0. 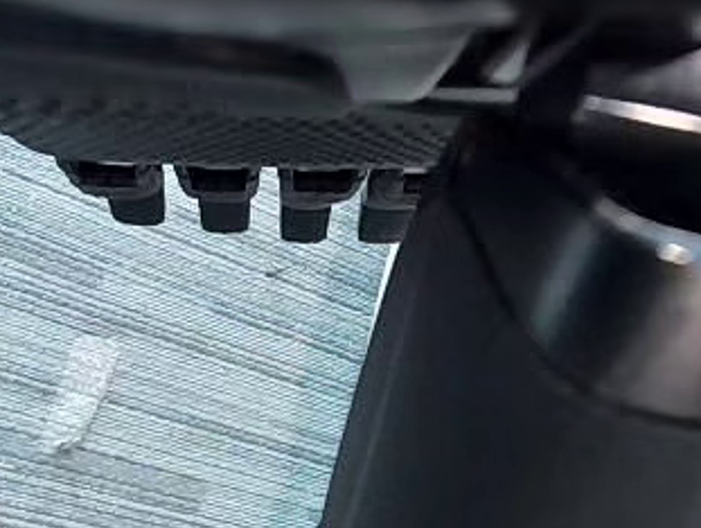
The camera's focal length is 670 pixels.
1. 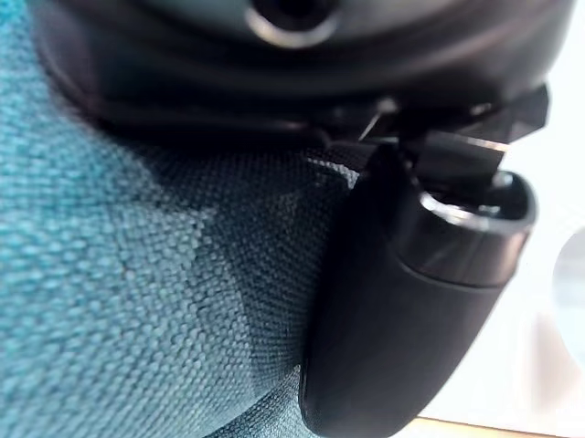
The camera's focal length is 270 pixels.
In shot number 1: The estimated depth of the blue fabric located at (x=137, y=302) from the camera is 50 mm.
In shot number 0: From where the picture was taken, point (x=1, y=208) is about 580 mm away.
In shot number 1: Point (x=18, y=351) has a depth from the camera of 37 mm.
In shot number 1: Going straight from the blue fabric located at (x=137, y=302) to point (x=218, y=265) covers 17 mm.
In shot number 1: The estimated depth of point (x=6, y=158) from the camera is 41 mm.
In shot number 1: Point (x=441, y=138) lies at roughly 55 mm from the camera.
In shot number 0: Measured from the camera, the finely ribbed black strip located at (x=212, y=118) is 67 mm away.
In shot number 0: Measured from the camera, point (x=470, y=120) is 64 mm away.
